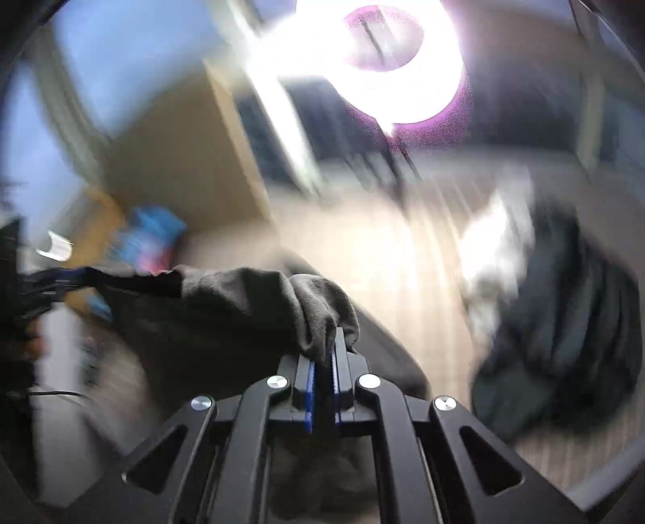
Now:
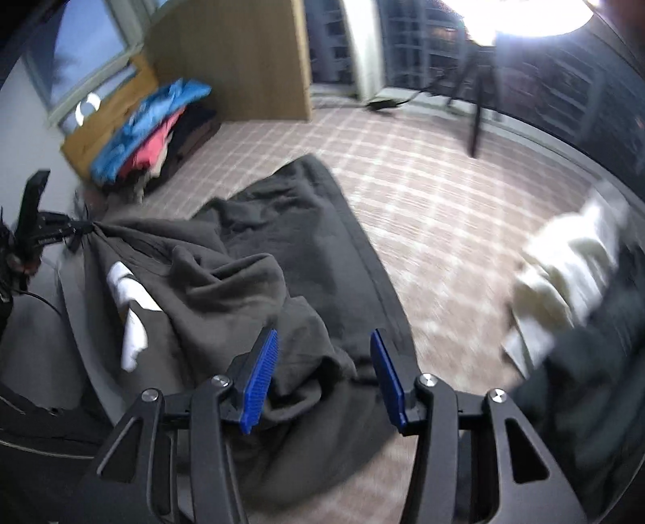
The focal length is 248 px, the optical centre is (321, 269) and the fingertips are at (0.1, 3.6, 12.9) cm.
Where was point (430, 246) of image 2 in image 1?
[393, 284]
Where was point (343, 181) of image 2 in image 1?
[310, 258]
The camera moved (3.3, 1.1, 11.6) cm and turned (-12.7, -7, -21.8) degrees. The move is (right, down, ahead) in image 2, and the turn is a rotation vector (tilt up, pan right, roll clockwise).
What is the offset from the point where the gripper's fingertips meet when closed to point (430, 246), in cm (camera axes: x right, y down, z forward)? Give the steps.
In image 1: (393, 284)
Lens distortion: too large to triangulate
Estimated depth ≈ 23.4 cm
Right of the camera ≈ 11.1 cm
Down from the camera ≈ -2.3 cm
From the fingertips = (right, down, depth) - fingertips = (11.1, -2.3, 23.4) - (0.1, 3.6, 12.9) = (11.0, -5.9, 10.5) cm
Between the fingers? no
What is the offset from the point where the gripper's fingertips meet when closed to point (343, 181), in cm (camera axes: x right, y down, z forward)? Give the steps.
In image 1: (310, 258)
Lens distortion: too large to triangulate
Estimated depth ≈ 29.9 cm
Right of the camera ≈ 2.8 cm
Down from the camera ≈ -11.1 cm
From the fingertips = (right, down, depth) - fingertips = (2.8, -11.1, 29.9) - (0.1, 3.6, 12.9) = (2.7, -14.7, 17.0) cm
Between the fingers? no
